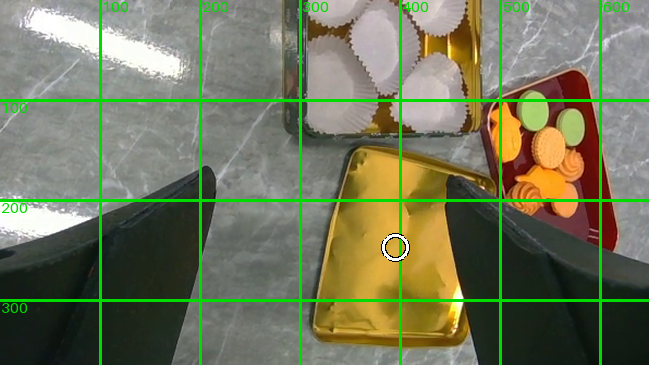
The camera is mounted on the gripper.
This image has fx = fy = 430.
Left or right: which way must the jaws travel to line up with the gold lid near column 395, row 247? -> Right
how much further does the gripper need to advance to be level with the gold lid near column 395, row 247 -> Around 9.2 cm
